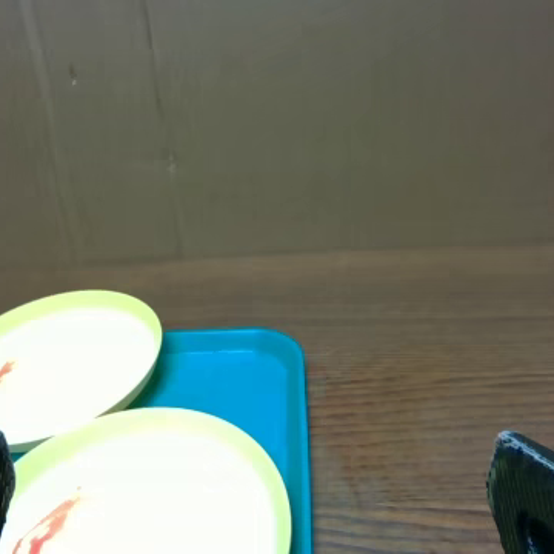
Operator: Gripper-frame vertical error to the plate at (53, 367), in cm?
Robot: 18.6 centimetres down
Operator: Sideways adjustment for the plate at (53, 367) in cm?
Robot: 17.5 centimetres to the left
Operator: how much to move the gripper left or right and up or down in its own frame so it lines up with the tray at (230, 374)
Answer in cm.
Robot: 1.7 centimetres to the left, 17.8 centimetres down
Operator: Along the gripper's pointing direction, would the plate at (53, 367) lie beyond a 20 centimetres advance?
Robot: yes
